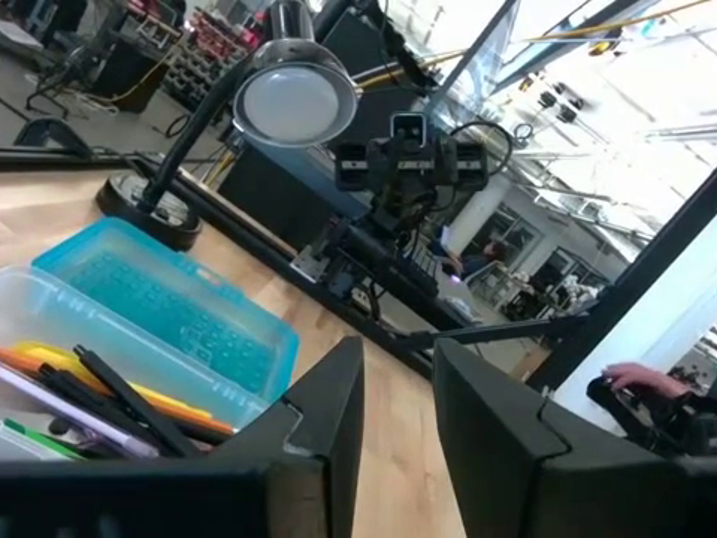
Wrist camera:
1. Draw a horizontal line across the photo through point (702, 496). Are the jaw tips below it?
No.
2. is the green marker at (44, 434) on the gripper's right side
No
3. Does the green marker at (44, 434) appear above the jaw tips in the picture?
No.
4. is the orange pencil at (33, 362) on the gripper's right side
No
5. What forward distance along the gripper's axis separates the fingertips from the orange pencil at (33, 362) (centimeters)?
About 18.6cm along the axis.
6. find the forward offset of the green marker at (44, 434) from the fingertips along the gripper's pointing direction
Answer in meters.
Estimated 0.141m.
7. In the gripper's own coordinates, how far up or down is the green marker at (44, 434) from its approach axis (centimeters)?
It's 13.4cm down in the gripper's frame.
